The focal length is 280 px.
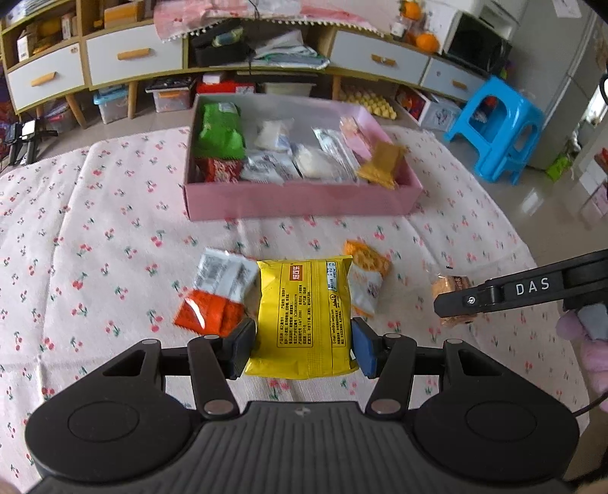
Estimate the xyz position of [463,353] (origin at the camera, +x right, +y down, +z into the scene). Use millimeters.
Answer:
(56, 33, 82)

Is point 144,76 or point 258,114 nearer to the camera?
point 258,114

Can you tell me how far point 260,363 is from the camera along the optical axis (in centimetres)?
13.4

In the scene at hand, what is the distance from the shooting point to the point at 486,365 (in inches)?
2.86

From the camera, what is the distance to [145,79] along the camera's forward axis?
2.639 ft

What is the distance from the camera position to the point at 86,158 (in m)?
0.279

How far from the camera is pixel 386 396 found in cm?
6.4

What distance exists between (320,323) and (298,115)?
33.9cm

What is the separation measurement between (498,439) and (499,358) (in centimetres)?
25.8

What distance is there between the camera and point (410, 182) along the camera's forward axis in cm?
30.8

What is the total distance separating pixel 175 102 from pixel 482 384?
118.3cm

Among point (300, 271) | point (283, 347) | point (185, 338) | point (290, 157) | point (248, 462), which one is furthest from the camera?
point (290, 157)

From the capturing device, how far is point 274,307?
0.488 ft

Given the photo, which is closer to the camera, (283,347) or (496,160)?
(283,347)

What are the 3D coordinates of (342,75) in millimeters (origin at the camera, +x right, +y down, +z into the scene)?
(168, -742, 967)

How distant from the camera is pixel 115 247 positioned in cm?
22.0

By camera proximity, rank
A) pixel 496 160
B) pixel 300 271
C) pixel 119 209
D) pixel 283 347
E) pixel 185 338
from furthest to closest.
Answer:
pixel 496 160 > pixel 119 209 > pixel 185 338 > pixel 300 271 > pixel 283 347

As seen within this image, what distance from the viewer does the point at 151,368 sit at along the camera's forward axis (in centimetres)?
7.3

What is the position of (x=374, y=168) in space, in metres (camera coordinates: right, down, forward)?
(0.075, -0.094, 0.278)

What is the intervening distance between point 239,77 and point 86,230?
3.025 feet

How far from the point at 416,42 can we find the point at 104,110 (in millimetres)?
1335

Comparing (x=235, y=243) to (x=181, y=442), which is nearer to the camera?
(x=181, y=442)

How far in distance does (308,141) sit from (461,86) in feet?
4.226
